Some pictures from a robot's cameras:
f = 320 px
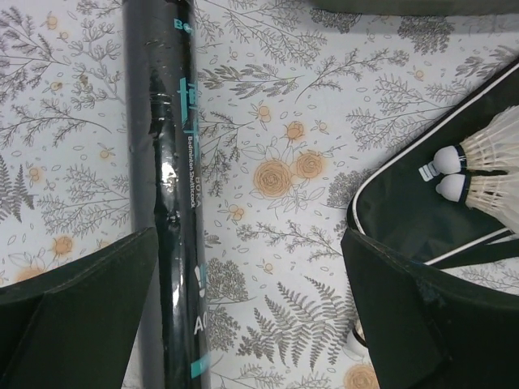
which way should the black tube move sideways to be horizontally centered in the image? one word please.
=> Right
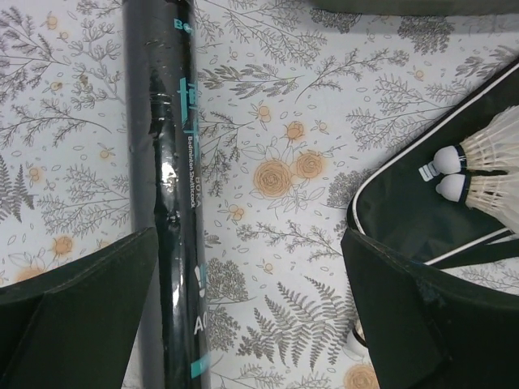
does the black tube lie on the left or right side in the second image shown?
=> Left
